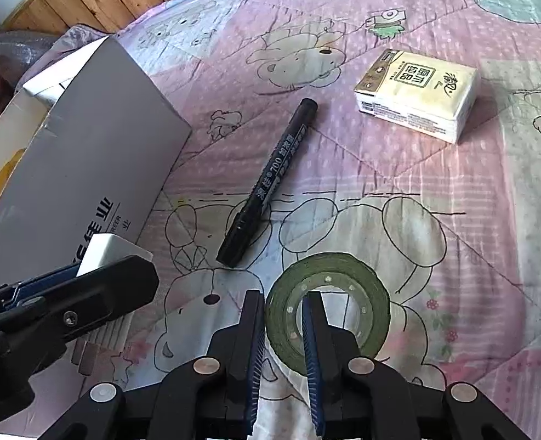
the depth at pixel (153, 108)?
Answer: 25.3 cm
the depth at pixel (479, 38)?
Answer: 21.2 cm
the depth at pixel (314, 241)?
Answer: 19.5 cm
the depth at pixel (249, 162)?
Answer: 24.6 cm
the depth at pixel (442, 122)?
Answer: 17.6 cm
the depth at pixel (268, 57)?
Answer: 30.4 cm
